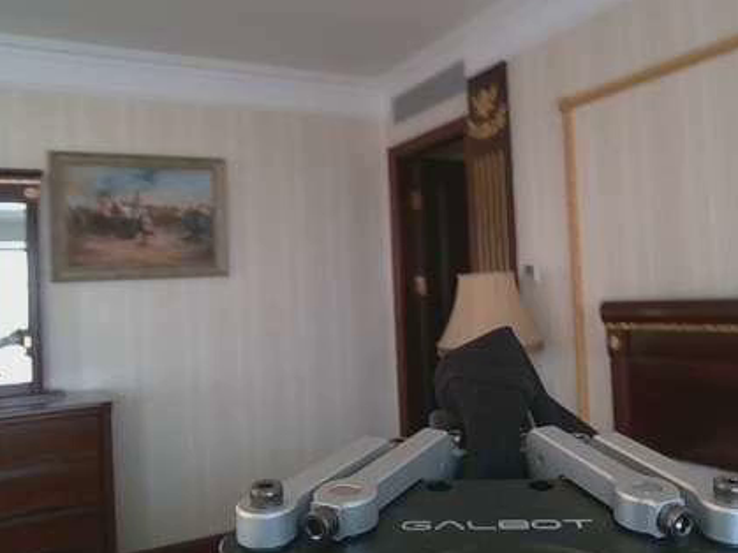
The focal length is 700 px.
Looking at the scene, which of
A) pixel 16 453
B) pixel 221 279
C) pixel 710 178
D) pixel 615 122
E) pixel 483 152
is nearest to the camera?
pixel 710 178

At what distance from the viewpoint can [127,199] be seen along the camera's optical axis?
11.138ft

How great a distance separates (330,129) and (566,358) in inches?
75.45

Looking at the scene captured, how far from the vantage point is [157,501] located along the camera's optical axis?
341.4cm

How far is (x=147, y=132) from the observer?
344.9 centimetres

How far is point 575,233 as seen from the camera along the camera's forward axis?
2608 mm

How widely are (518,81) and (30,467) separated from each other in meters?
2.471

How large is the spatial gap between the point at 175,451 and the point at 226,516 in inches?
16.29

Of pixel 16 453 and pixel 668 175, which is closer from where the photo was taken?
pixel 668 175

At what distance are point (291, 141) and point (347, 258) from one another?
69.8 cm

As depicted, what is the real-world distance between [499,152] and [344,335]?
1404mm

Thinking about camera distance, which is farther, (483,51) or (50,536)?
(483,51)

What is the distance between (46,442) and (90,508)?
311 mm

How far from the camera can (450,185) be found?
12.576 ft

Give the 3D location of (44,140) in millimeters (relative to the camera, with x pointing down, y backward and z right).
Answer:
(-618, -3258, -1450)

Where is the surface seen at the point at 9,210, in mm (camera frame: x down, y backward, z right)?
(-290, -3160, -1549)

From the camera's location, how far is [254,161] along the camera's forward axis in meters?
3.673

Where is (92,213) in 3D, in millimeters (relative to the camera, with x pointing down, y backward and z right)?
(-291, -3325, -1264)

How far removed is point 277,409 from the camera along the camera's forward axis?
3682 mm

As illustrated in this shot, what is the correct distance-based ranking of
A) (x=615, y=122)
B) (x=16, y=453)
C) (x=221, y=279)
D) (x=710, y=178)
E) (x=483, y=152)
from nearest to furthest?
1. (x=710, y=178)
2. (x=615, y=122)
3. (x=16, y=453)
4. (x=483, y=152)
5. (x=221, y=279)

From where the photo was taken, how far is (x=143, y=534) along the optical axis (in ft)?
11.094

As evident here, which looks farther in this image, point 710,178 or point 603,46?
point 603,46

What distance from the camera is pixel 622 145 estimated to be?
2.389 meters
